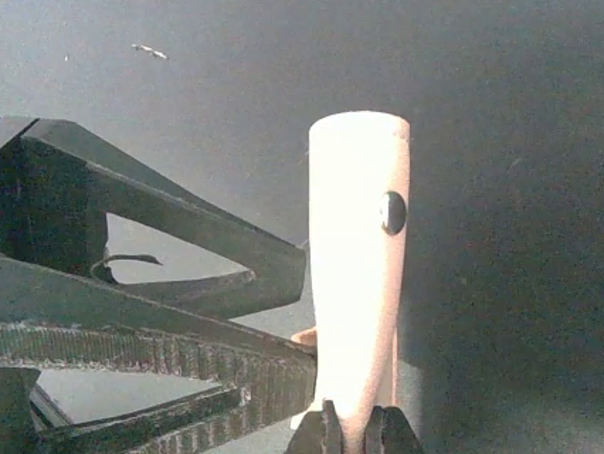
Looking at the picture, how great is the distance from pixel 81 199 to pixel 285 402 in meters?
0.08

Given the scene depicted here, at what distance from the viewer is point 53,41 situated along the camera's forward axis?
41.6cm

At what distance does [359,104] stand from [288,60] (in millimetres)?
46

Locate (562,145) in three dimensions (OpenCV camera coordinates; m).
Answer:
(0.070, -0.022, 0.146)

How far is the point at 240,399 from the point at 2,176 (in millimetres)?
77

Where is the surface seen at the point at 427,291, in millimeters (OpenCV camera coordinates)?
(39, 20, 171)

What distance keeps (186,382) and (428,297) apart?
5.39 inches

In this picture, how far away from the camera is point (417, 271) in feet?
0.57

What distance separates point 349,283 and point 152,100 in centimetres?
24.7

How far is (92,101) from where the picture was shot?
14.04 inches

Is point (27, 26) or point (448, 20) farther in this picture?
point (27, 26)

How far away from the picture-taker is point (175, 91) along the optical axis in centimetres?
28.9

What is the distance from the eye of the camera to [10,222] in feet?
0.46

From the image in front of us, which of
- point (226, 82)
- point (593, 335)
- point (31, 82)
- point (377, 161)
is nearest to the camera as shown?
point (377, 161)

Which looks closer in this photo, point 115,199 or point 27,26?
point 115,199

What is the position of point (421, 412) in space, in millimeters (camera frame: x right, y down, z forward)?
(37, 57, 167)

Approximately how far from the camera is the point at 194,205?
150 mm

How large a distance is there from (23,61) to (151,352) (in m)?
0.43

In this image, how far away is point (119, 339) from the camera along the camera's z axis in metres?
0.10

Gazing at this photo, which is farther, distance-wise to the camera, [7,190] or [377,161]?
[7,190]

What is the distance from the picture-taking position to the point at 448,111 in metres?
0.17

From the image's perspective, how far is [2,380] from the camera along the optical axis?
4.12 inches

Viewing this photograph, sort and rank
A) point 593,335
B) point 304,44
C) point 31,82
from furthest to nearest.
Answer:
1. point 31,82
2. point 304,44
3. point 593,335
